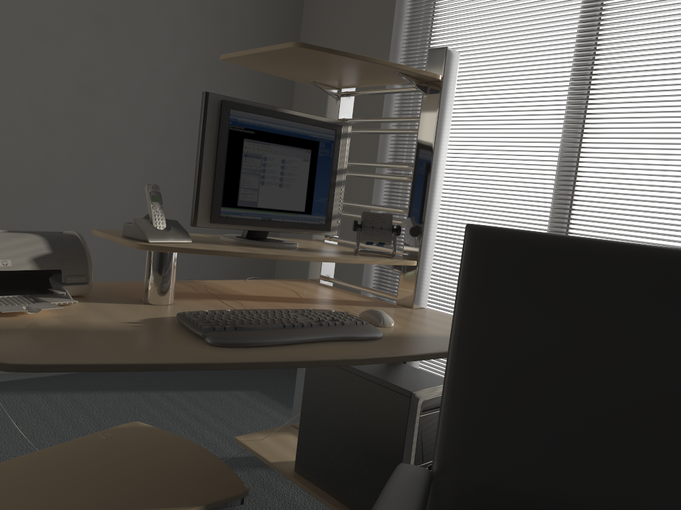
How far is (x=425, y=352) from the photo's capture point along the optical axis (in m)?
1.36

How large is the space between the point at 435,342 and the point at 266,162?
2.40 feet

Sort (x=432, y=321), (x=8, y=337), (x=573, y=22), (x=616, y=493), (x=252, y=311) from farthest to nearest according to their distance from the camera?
(x=573, y=22)
(x=432, y=321)
(x=252, y=311)
(x=8, y=337)
(x=616, y=493)

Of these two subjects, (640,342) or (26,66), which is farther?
(26,66)

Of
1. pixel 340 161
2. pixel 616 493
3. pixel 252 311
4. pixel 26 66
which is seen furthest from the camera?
pixel 26 66

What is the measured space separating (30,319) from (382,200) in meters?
2.28

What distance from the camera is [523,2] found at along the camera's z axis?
9.18 ft

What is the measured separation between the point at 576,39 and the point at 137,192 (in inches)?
89.3

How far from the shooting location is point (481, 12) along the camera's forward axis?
2.85 metres

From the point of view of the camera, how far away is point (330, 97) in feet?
7.29

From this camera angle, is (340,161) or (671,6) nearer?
(340,161)

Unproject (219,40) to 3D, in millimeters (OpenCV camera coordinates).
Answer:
(-687, -1225, 3357)

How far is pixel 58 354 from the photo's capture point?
1.04 m

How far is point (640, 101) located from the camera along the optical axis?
229cm

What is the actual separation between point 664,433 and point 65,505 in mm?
1269

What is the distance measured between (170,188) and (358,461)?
82.1 inches

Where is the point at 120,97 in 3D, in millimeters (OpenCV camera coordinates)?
(-1130, -808, 3031)

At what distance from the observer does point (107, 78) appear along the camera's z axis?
117 inches

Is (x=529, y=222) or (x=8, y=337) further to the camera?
(x=529, y=222)

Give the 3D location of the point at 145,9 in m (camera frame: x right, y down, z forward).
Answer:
(-1.01, -1.27, 3.05)

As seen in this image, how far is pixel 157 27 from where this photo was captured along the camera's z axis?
3105mm

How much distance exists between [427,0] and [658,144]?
1.44 meters

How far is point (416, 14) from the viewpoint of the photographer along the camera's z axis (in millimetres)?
3219
